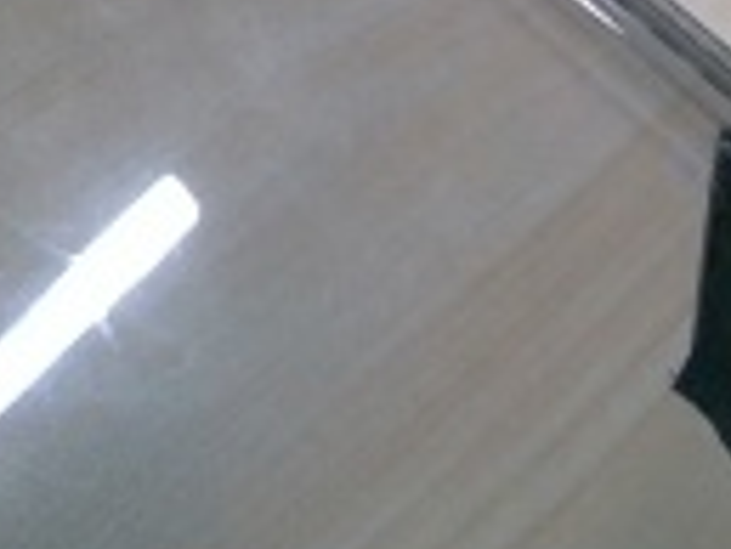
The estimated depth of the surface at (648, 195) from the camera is 0.186 meters.
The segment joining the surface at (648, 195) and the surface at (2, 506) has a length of 0.102 meters.
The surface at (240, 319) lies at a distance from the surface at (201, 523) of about 0.026 meters.
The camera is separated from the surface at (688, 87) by 0.199 meters.
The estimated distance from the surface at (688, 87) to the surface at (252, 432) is 0.094 meters.
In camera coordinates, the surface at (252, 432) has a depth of 0.150 meters.
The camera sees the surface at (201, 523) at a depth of 0.143 meters.
